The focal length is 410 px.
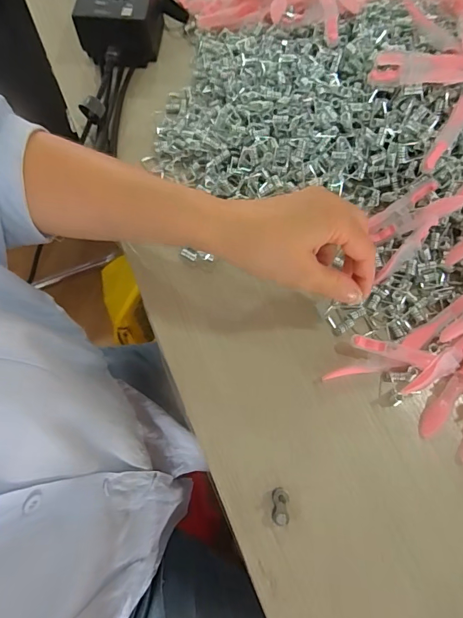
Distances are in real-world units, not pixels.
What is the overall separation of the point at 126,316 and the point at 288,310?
32.32 inches

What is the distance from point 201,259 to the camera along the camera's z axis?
360 mm

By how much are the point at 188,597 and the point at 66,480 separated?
0.957 ft

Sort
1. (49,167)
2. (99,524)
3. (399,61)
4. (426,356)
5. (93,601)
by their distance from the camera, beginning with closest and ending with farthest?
(93,601) < (99,524) < (49,167) < (426,356) < (399,61)

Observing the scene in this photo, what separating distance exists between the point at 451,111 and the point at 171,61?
0.933 feet

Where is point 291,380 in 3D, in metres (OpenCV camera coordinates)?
(0.048, 0.059, 0.323)

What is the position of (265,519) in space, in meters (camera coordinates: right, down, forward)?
(0.024, 0.154, 0.287)

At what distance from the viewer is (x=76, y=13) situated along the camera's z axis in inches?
15.91

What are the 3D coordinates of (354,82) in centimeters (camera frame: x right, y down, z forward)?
(10.9, -20.0, 37.6)

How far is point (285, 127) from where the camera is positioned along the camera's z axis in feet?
1.23

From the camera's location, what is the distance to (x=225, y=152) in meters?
0.38

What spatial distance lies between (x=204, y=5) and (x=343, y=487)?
49.9 centimetres

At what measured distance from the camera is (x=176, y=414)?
1.540 feet

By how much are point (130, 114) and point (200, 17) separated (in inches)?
5.39

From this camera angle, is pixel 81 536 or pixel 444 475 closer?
pixel 81 536

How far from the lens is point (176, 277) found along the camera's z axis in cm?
35.8

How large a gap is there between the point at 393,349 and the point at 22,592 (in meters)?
0.28

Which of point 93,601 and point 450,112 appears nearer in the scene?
point 93,601

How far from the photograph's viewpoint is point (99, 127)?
1.325ft

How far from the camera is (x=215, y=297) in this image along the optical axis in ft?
1.15

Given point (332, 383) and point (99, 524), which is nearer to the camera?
point (99, 524)

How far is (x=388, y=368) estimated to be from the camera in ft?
1.05

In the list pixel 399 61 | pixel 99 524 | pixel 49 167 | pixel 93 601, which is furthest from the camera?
pixel 399 61
